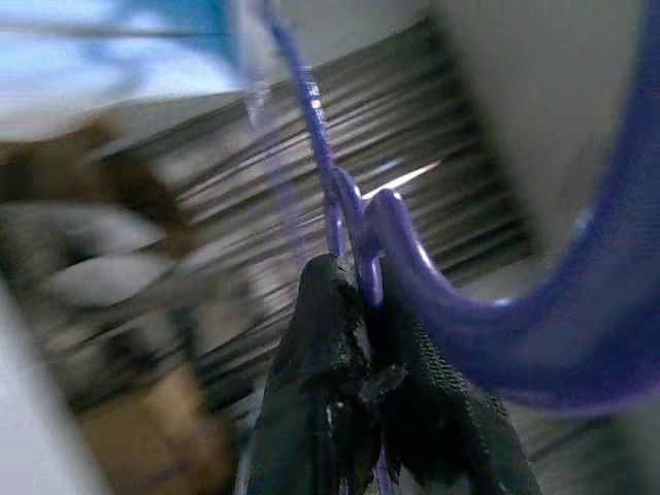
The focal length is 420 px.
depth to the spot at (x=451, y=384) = 6.5 cm
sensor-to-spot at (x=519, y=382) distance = 6.3 cm
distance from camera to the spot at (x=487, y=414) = 6.3 cm
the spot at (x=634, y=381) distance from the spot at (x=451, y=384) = 2.4 cm
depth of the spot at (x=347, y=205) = 9.8 cm
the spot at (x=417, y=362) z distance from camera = 6.5 cm
